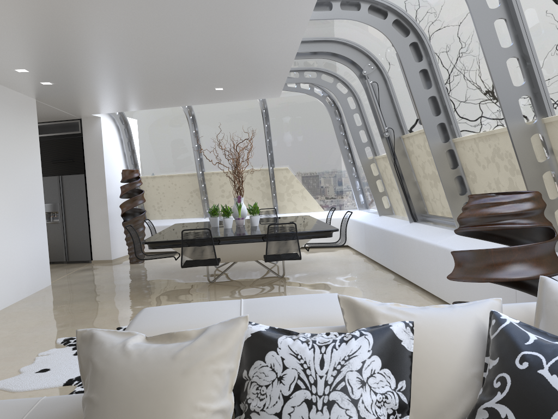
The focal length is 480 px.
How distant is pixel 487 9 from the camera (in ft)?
11.6

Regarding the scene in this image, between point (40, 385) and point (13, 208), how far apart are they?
12.4 ft

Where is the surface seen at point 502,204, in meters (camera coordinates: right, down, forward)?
(1.28, -0.03, 2.77)

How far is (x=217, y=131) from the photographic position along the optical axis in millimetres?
10185

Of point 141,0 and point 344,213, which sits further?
point 344,213

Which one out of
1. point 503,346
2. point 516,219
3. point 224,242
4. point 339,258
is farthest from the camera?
point 339,258

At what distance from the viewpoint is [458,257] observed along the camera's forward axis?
296 centimetres

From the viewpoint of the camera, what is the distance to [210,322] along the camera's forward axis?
1.90 meters

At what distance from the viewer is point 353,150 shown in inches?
383

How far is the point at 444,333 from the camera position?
156cm

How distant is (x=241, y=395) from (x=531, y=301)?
276cm

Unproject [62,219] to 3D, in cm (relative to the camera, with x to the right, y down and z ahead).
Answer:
(-440, 19, 983)

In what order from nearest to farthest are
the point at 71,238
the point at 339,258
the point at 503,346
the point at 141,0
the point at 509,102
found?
1. the point at 503,346
2. the point at 509,102
3. the point at 141,0
4. the point at 339,258
5. the point at 71,238

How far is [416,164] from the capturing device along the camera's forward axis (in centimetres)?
638

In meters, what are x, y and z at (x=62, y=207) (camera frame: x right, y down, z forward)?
(-4.39, -0.04, 9.80)

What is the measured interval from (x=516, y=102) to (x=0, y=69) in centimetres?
551

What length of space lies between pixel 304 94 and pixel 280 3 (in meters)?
5.39

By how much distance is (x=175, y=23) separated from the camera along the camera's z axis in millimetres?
4453

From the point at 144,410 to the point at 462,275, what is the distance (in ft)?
7.07

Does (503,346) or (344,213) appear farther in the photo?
(344,213)

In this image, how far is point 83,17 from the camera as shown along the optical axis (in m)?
4.18

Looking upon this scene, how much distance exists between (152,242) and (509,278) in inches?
170

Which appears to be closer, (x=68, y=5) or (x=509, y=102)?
(x=509, y=102)
